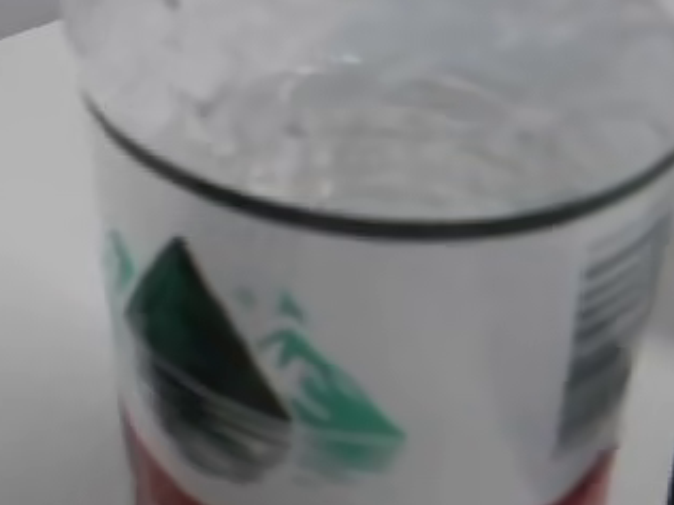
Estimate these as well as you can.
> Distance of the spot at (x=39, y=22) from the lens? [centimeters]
I'd say 42.0 centimeters.
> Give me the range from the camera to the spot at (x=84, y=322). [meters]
The spot at (x=84, y=322) sits about 0.253 meters away.
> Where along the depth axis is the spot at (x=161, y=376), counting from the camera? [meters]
I'd say 0.102 meters.
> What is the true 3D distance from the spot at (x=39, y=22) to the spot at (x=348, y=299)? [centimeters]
roughly 36.8 centimeters
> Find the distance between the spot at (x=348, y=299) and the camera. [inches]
Approximately 3.4 inches.
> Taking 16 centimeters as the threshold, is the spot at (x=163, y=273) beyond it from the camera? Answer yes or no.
no
